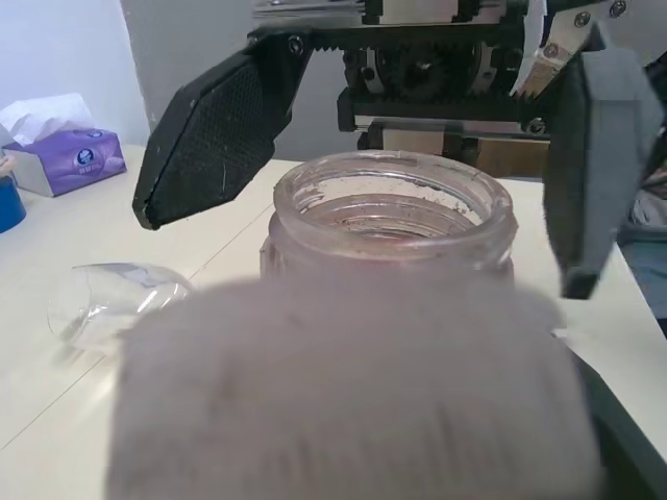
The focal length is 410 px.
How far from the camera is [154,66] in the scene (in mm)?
758

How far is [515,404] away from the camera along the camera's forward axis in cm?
6.2

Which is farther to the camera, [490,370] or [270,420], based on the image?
[270,420]

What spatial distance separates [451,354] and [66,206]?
59.4 centimetres

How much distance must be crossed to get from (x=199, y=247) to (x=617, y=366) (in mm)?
372

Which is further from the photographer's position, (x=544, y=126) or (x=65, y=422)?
(x=65, y=422)

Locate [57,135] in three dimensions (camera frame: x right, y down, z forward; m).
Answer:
(-0.385, -0.162, 0.568)

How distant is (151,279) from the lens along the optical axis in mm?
283

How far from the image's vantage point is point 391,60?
116mm

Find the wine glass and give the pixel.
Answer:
(105, 304)

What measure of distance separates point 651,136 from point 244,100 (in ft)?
0.276

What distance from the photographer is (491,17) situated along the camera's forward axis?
0.320 feet

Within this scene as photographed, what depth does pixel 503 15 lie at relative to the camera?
0.317ft

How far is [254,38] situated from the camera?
0.349 feet

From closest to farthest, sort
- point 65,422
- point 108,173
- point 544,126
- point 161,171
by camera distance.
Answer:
point 161,171
point 544,126
point 65,422
point 108,173

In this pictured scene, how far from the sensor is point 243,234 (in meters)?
0.447

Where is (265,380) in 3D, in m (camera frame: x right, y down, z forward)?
(-0.014, 0.026, 0.084)
